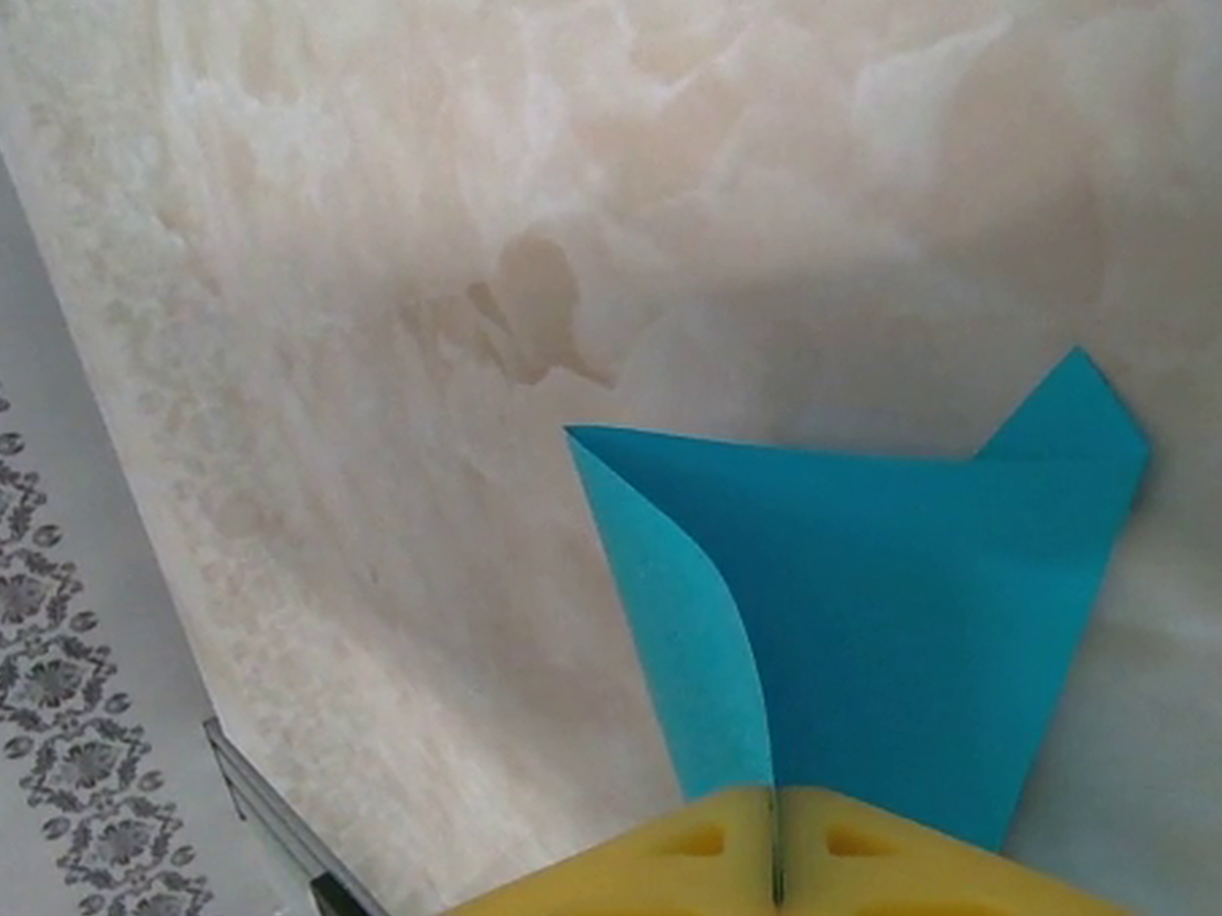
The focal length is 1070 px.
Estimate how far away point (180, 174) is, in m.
0.323
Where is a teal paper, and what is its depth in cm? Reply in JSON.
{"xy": [857, 624], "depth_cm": 11.2}
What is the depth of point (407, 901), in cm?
43.3
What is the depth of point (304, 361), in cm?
29.3
